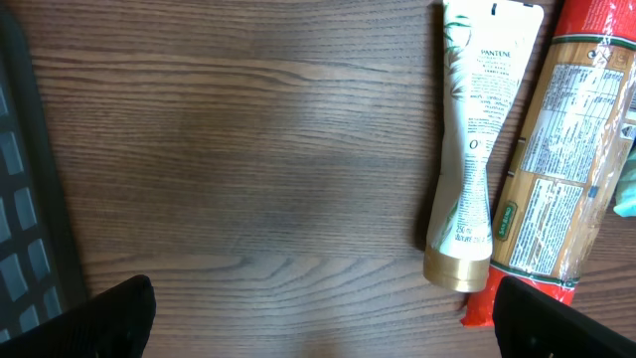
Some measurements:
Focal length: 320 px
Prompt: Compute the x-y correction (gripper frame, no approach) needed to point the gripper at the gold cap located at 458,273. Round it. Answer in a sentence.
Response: The sideways and vertical offset from the gripper's axis to the gold cap located at 458,273 is 0.10 m right and 0.09 m down.

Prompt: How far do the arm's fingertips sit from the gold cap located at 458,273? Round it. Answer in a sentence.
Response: From the end effector fingertips to the gold cap located at 458,273 it is 0.18 m.

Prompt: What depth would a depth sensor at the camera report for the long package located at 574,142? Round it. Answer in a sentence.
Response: The distance between the lens and the long package located at 574,142 is 0.24 m.

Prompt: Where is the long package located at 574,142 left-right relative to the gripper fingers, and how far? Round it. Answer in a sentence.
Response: The TCP must translate sideways to align with the long package located at 574,142, by 0.19 m right.

